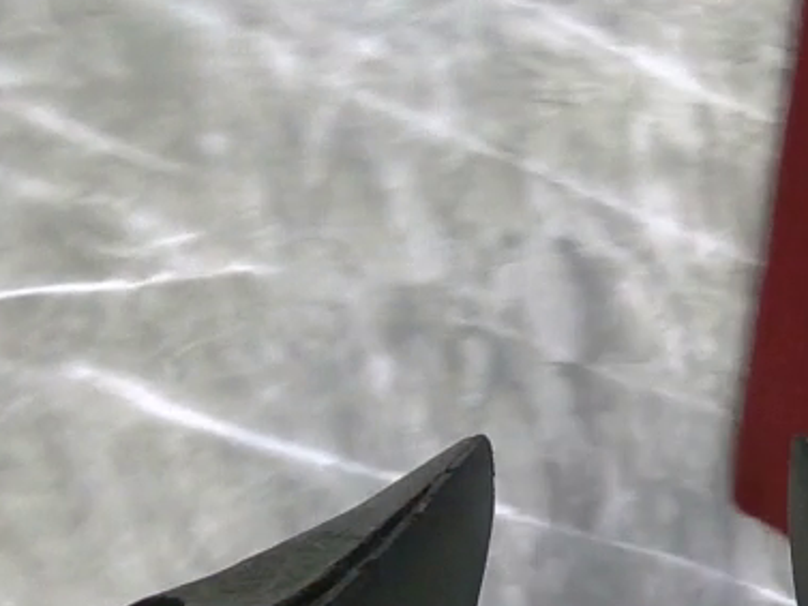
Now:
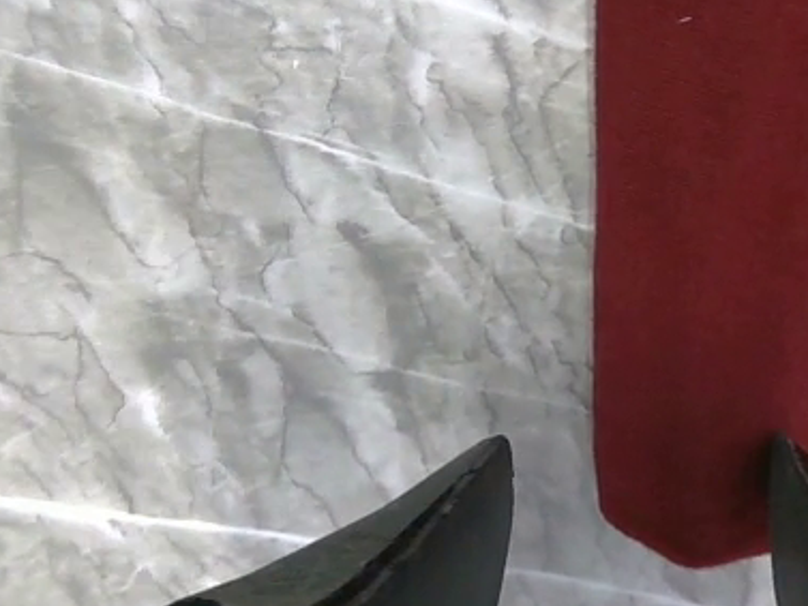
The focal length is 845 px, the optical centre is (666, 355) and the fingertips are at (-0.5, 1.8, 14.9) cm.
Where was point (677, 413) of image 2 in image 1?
[805, 422]
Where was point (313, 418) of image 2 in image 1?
[510, 397]
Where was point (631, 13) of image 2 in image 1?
out of view
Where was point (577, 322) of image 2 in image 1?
[732, 338]
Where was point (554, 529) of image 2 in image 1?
[687, 517]
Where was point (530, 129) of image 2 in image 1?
[717, 179]
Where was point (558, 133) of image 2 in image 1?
[739, 185]
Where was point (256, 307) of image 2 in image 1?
[484, 298]
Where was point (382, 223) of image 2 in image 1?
[591, 242]
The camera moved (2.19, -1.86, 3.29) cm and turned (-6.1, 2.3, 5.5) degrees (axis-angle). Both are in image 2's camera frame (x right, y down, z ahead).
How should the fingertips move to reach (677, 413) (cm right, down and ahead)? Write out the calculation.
Same point in image 1: (805, 422)
Lens distortion: small
With the camera's turn undone = (805, 422) rotated by (6.1, -2.3, -5.5) degrees = (772, 320)
Shift in x = 772 - 677 = 95 px
Pixels from centre = 772 - 666 = 106 px
Depth = (focal length * move right - pixels from centre * move ahead) / shift = (845 * 2.19 - 106 * 3.29) / 95 = (1850.55 - 348.74) / 95 = 1501.81 / 95 = 15.8 cm
Right of the camera = (x - centre x) * depth / focal length = (677 - 666) * 15.8 / 845 = 0.2 cm
Down from the camera = (y - centre y) * depth / focal length = (413 - 355) * 15.8 / 845 = 1.1 cm
Offset = (right, down, depth) - fingertips = (0.2, 1.1, 15.8) - (-0.5, 1.8, 14.9) = (0.7, -0.7, 0.9) cm
Between the fingers? maybe
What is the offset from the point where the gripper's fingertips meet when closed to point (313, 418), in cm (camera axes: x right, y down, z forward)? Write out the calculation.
Same point in image 1: (510, 397)
Lens distortion: small
With the camera's turn undone = (510, 397) rotated by (6.1, -2.3, -5.5) degrees = (475, 324)
Shift in x = 475 - 313 = 162 px
Pixels from centre = 475 - 666 = -191 px
Depth = (focal length * move right - pixels from centre * move ahead) / shift = (845 * 2.19 - (-191) * 3.29) / 162 = (1850.55 - (-628.39)) / 162 = 2478.94 / 162 = 15.3 cm
Right of the camera = (x - centre x) * depth / focal length = (313 - 666) * 15.3 / 845 = -6.4 cm
Down from the camera = (y - centre y) * depth / focal length = (418 - 355) * 15.3 / 845 = 1.1 cm
Offset = (right, down, depth) - fingertips = (-6.4, 1.1, 15.3) - (-0.5, 1.8, 14.9) = (-5.9, -0.7, 0.4) cm
Between the fingers? no
